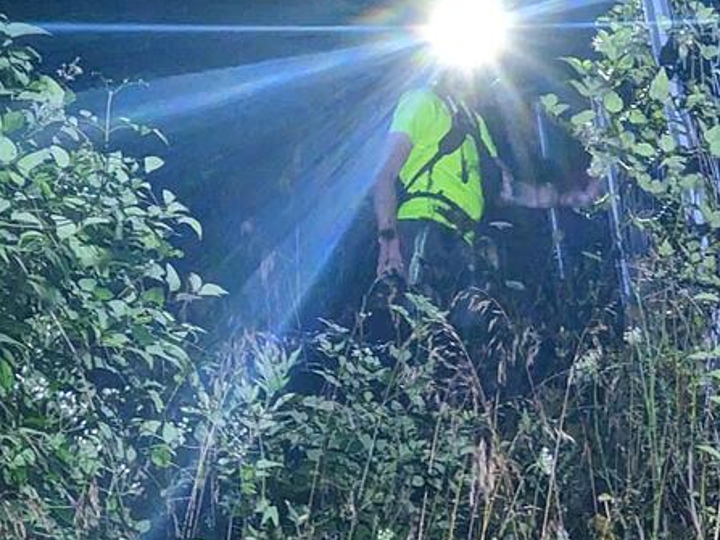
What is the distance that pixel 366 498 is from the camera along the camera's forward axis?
2384 millimetres

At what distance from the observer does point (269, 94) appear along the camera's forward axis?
4.77 meters

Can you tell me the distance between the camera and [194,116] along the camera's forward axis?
461 cm

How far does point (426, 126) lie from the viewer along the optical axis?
4266 mm

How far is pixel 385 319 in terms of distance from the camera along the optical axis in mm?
3708

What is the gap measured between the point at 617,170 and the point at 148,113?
250 centimetres

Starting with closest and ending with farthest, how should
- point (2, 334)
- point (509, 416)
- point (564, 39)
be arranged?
point (2, 334) → point (509, 416) → point (564, 39)

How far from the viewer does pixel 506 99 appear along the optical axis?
4.23 m

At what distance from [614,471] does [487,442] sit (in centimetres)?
43

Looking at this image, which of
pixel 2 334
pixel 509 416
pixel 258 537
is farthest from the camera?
pixel 509 416

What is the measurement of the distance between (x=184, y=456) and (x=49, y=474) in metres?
0.59

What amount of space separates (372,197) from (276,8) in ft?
3.14

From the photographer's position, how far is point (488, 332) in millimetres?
3198

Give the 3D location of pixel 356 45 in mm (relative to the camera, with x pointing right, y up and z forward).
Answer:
(-12, 961, 4552)

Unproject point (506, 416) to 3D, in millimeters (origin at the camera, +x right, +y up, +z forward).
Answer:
(390, -390, 2796)

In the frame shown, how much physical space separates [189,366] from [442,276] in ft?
5.31

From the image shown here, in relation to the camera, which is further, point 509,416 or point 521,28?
point 521,28

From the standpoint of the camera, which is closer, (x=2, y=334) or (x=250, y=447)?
(x=2, y=334)

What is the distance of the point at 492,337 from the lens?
3.09 metres

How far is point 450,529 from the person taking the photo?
2011 mm

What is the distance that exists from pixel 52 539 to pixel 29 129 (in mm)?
803

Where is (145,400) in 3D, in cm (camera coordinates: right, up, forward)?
(-46, -28, 234)
